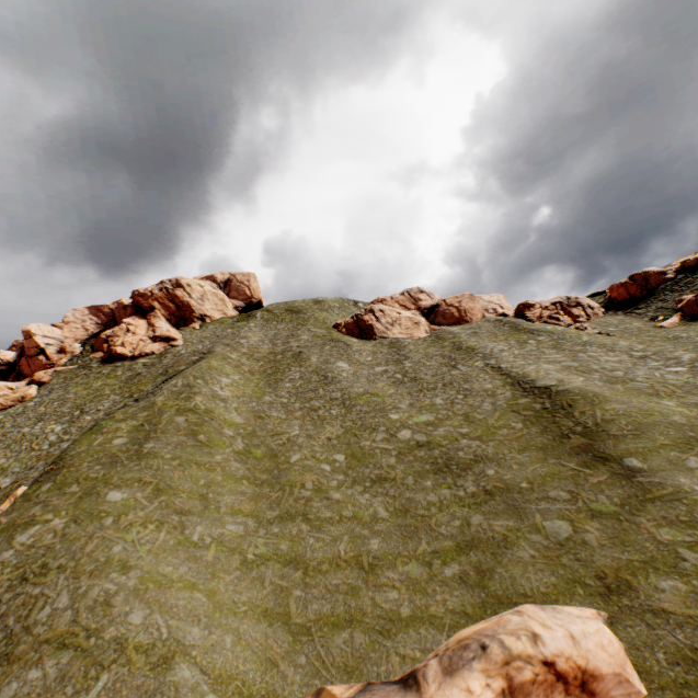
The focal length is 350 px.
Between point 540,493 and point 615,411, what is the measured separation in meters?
9.33

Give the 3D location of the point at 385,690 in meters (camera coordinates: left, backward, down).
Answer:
(-1.05, -10.17, 9.92)

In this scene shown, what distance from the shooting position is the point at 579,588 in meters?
14.0

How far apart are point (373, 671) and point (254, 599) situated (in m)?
5.83

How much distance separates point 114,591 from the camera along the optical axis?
1442 centimetres

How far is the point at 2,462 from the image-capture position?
36320mm

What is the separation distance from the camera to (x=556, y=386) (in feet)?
95.2

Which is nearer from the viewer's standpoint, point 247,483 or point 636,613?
point 636,613

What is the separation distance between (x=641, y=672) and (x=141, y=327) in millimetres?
72292

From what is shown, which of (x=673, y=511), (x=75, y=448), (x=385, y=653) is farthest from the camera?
(x=75, y=448)

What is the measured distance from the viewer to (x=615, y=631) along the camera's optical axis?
12.3 metres

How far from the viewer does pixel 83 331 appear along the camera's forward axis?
67.4 meters

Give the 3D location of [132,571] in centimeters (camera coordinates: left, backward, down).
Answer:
(959, -1548, 985)

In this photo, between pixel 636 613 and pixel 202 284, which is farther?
pixel 202 284

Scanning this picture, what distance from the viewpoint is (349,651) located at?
44.1ft

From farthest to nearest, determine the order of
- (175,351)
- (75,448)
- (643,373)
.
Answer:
1. (175,351)
2. (643,373)
3. (75,448)

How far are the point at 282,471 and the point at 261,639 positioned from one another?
489 inches

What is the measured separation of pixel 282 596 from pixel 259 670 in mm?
3284

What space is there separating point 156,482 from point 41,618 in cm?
887

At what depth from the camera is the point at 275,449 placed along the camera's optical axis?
1131 inches

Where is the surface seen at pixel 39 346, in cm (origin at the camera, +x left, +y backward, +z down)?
(5321, -6029, -30)

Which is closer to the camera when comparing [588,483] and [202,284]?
[588,483]

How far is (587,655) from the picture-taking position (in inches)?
420
